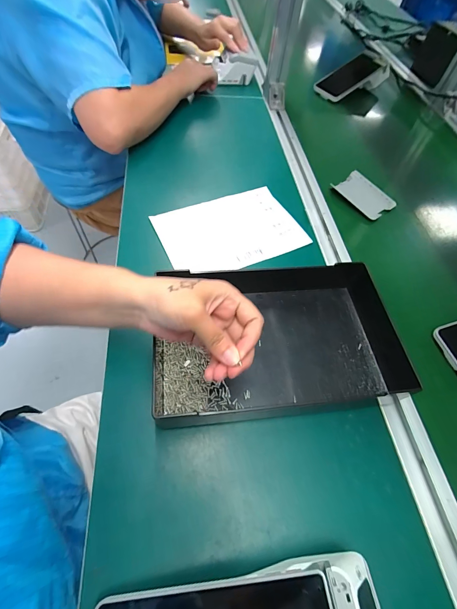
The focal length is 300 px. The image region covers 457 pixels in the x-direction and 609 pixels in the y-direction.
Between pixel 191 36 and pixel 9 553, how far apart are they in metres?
1.03

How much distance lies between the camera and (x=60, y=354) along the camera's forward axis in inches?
40.63

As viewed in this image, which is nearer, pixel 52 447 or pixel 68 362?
pixel 52 447

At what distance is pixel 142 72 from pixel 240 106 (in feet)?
0.81

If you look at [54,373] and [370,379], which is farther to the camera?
[54,373]

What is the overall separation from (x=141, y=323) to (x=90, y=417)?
1.107 feet

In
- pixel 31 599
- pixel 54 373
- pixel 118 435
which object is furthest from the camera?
pixel 54 373

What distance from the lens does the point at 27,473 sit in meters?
0.23

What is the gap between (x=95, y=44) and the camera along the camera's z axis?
0.47 m

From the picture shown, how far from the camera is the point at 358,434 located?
1.021ft

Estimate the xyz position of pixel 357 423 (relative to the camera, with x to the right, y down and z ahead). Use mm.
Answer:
(135, 125, 315)

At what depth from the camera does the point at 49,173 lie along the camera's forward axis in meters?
0.78

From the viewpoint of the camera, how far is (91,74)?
1.522 feet

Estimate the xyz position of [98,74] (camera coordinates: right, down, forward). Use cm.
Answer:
(-20.5, -36.3, 47.0)

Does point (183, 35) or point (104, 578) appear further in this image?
point (183, 35)

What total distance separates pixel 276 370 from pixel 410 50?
124.7 centimetres

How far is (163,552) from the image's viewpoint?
251 millimetres

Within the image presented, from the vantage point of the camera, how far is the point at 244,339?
0.25m

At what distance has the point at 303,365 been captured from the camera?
340 mm

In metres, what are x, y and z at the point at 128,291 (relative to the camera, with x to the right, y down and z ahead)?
(-0.082, -0.010, 0.244)

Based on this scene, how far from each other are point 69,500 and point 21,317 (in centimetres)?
23.0

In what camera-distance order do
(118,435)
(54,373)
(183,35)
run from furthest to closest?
(54,373), (183,35), (118,435)

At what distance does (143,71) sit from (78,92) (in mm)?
311
